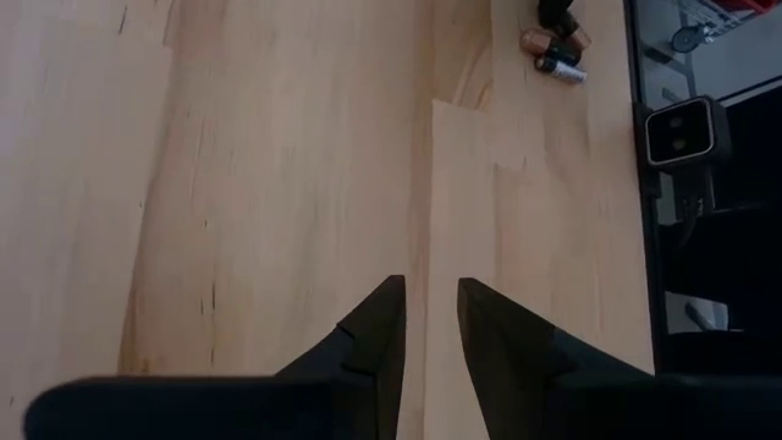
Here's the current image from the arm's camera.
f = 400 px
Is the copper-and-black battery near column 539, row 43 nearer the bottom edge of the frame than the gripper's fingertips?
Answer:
No.
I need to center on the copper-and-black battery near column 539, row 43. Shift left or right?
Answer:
Right.
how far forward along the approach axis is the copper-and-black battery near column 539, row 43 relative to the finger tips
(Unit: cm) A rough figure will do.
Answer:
Approx. 21 cm.
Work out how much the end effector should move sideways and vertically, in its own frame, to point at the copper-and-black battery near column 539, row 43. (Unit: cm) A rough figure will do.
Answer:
9 cm to the right, then 8 cm up.
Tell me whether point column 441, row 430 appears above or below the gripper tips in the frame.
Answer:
Below.
